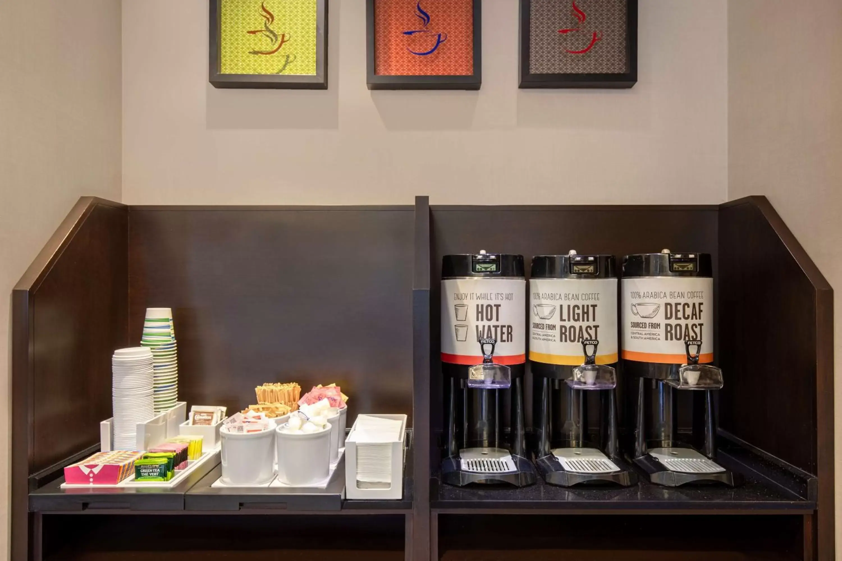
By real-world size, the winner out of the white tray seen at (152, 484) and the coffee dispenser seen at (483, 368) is the coffee dispenser.
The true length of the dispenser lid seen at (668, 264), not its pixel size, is twenty-one centimetres.
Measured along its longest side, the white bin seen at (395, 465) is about nineteen centimetres.
